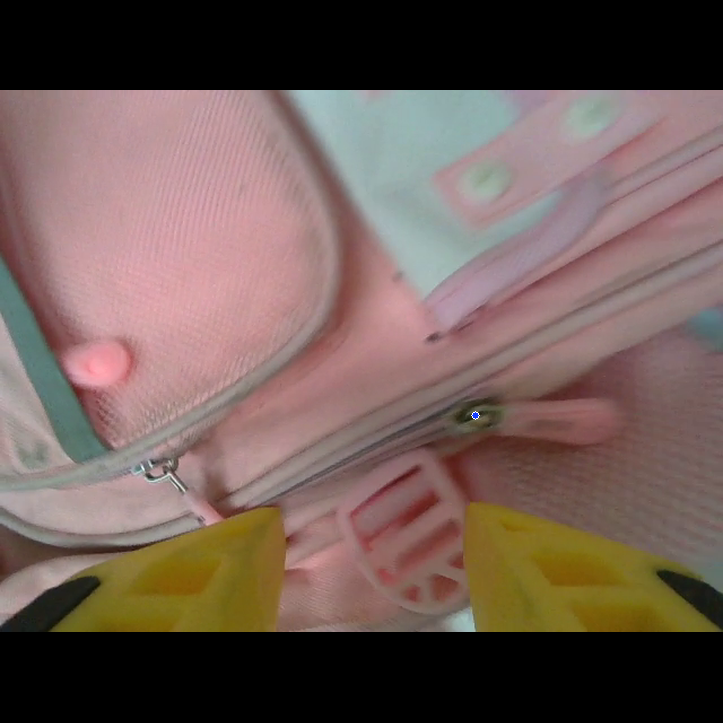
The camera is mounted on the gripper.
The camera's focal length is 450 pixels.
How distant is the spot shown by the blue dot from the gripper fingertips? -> The spot shown by the blue dot lies roughly 4 centimeters from the fingertips.
